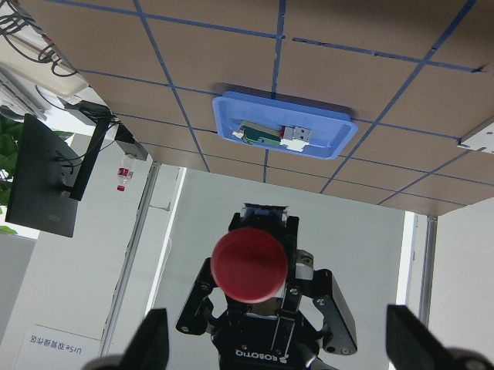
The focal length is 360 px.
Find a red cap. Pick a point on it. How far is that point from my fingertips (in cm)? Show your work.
Where the fingertips would meet: pixel (274, 314), depth ≈ 16.0 cm
Red cap: pixel (249, 265), depth ≈ 18.9 cm
Forward = object depth − fingertip depth = 18.9 − 16.0 = 2.9 cm
Right of the fingertips ≈ -1.1 cm
Down from the fingertips ≈ -1.5 cm
Straight-line distance = √(forward² + right² + down²) = √(2.9² + (-1.1)² + (-1.5)²) = 3.4 cm
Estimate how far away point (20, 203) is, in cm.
101.6
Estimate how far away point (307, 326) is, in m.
0.271
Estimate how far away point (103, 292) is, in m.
2.536
